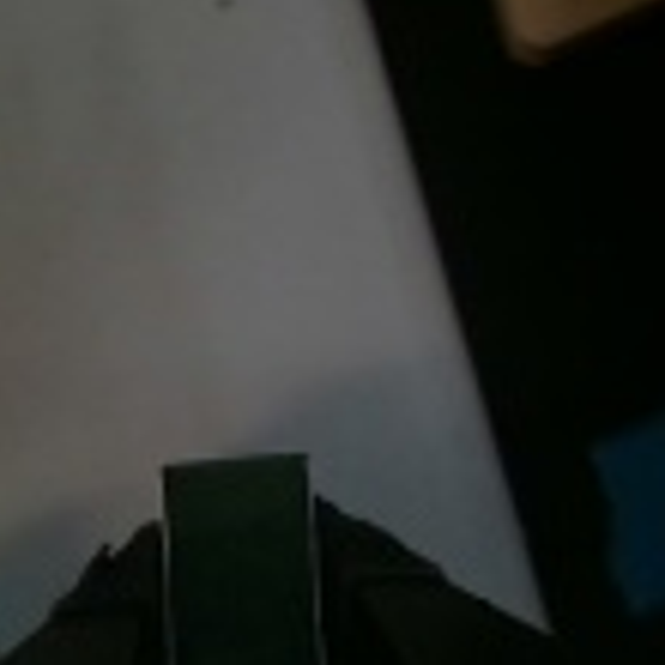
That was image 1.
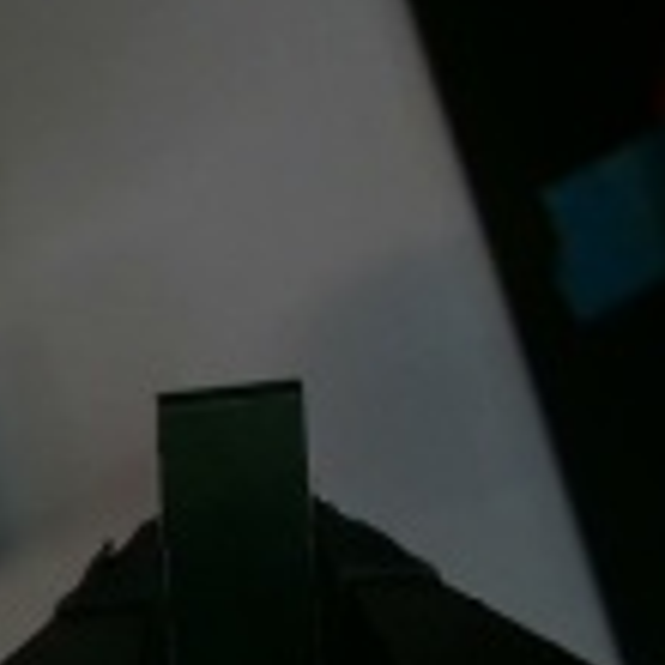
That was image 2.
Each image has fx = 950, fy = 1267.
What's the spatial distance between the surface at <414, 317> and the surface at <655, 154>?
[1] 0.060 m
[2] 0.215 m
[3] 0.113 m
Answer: [1] 0.060 m
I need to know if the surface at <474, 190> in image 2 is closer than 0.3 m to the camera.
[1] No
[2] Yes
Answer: [2] Yes
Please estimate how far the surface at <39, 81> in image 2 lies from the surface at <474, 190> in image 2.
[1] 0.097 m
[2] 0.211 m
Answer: [1] 0.097 m
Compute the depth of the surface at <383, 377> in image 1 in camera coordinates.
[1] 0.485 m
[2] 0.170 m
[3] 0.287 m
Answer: [2] 0.170 m
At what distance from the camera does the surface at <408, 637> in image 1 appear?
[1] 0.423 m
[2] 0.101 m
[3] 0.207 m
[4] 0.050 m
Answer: [2] 0.101 m
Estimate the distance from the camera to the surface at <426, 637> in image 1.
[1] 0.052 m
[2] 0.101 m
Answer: [2] 0.101 m
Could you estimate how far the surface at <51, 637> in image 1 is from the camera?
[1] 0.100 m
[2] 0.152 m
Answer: [1] 0.100 m
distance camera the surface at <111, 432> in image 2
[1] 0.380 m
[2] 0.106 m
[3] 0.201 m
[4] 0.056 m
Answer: [3] 0.201 m
